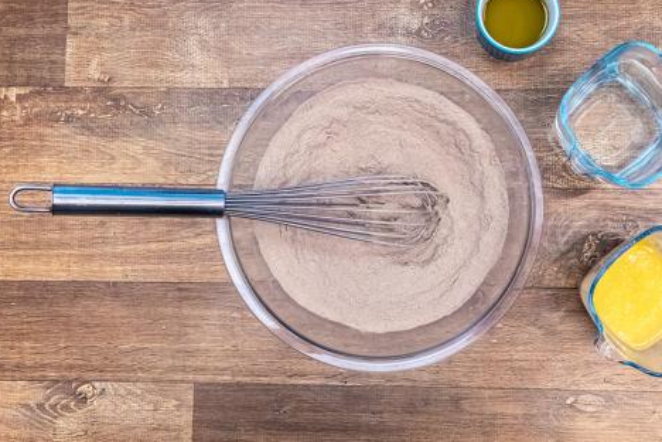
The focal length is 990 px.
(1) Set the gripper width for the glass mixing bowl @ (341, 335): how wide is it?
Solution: ~9.2 inches
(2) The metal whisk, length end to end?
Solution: ~11.7 inches
